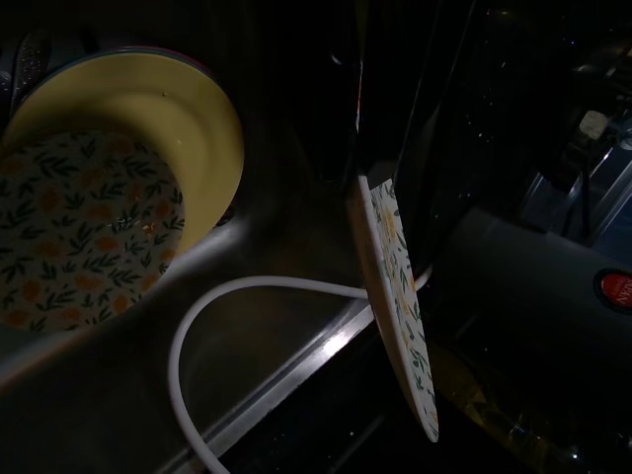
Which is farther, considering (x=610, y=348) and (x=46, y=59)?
(x=610, y=348)

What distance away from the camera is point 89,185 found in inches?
12.36

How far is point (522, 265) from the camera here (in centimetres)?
38.2

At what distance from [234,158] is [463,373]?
0.351 m

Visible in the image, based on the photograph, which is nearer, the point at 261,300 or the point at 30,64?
the point at 30,64

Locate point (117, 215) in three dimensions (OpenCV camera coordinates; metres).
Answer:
(-0.171, -0.024, 0.337)

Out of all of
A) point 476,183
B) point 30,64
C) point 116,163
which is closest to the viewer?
point 30,64

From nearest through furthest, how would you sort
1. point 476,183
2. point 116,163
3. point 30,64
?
point 30,64 → point 116,163 → point 476,183

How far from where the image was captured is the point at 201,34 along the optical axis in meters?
0.323

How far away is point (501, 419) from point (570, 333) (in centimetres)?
12.7

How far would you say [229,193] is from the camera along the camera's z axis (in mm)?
427

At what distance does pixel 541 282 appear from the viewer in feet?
1.215

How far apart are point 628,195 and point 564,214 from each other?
0.458ft

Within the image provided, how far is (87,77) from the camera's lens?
0.924 feet

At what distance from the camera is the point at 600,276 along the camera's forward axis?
1.160 ft

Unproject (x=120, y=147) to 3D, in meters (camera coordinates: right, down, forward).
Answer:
(-0.160, -0.079, 0.322)

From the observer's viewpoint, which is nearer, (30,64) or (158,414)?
(30,64)

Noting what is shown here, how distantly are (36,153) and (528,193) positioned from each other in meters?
0.445

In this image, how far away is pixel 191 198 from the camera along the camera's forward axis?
15.95 inches

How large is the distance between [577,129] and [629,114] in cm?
4.2

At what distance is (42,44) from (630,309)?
49.1 centimetres

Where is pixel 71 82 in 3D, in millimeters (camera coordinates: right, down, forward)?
(-174, -115, 277)

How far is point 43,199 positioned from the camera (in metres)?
0.295
